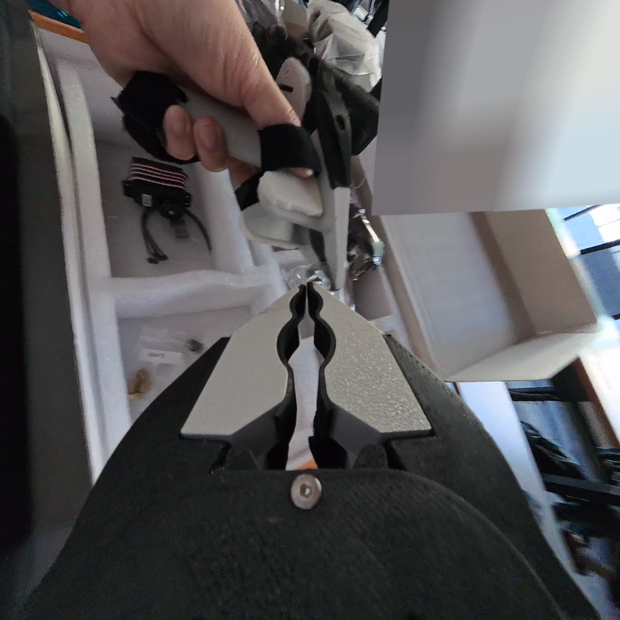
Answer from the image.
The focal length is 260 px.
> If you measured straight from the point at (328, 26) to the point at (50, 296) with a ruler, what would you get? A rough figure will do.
About 64 cm.
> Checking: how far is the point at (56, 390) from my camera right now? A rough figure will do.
About 18 cm.
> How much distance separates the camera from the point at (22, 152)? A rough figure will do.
About 21 cm.
